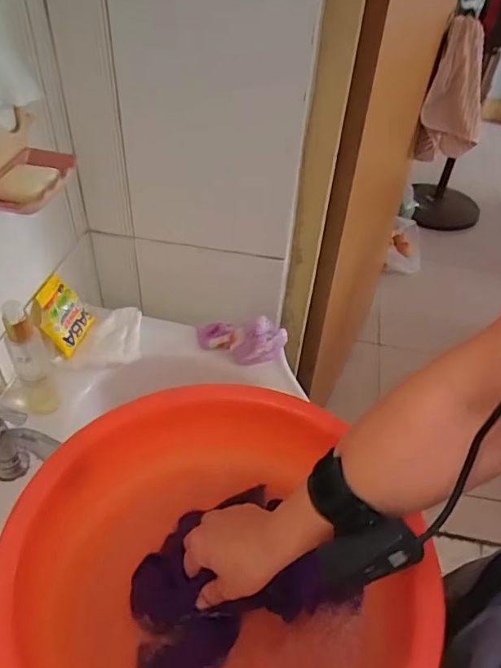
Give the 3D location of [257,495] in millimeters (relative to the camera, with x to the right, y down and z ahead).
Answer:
(8, 189, 594)

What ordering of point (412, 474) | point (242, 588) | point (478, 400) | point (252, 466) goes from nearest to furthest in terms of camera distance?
1. point (478, 400)
2. point (412, 474)
3. point (242, 588)
4. point (252, 466)

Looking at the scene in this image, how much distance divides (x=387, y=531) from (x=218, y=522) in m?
0.173

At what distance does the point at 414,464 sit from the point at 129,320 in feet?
1.820

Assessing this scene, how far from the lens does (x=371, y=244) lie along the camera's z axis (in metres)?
1.988

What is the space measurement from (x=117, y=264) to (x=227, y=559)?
592 mm

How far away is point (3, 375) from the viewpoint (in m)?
0.668

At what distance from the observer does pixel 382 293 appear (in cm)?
190.8

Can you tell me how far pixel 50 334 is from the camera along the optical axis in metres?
0.714

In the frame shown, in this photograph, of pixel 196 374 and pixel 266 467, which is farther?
pixel 196 374

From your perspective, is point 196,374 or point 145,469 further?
point 196,374

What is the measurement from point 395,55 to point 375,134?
318 millimetres

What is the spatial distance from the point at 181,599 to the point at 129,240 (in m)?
0.557

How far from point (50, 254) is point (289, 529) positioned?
583 millimetres

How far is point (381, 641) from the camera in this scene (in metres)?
0.474

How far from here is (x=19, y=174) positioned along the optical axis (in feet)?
1.902

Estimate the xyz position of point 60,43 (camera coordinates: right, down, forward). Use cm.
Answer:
(-25.4, -38.7, 68.3)

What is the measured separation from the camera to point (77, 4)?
670 millimetres

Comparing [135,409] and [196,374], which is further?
[196,374]

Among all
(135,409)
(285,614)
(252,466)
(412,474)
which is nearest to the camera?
(412,474)

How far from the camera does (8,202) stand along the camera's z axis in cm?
56.1

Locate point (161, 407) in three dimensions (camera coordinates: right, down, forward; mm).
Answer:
(-97, 80, 550)

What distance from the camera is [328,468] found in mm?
395
